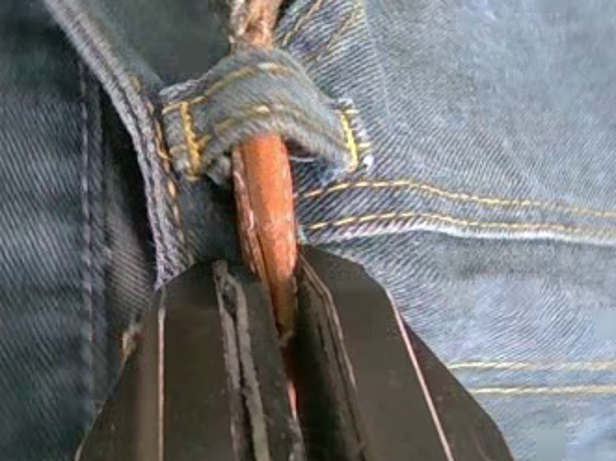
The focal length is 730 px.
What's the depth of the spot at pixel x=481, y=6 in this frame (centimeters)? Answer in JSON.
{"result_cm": 16.3}
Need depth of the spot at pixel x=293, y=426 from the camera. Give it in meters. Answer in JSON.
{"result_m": 0.066}
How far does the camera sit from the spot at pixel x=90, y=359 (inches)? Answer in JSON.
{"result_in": 4.2}
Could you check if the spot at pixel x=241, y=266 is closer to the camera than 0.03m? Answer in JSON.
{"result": false}
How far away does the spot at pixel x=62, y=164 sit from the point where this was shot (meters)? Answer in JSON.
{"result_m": 0.117}
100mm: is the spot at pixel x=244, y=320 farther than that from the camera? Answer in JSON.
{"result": false}
